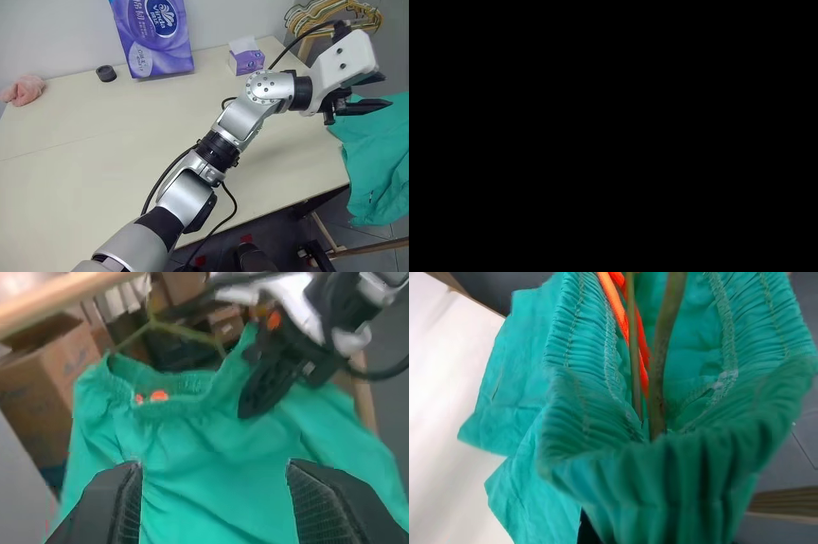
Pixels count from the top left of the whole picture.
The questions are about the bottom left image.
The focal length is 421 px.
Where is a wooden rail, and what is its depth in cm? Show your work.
Location: (64, 287)
Opposite edges: (66, 275), (78, 301)
Span in the image = sqrt((78 - 66)^2 + (301 - 275)^2) = 29 px
Actual span ≈ 2.2 cm
Depth = focal length * actual span / span in the image = 421 * 2.2 / 29 = 31.9 cm
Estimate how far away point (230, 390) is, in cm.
37.1
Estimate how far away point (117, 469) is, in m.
0.09
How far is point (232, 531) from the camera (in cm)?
36.9
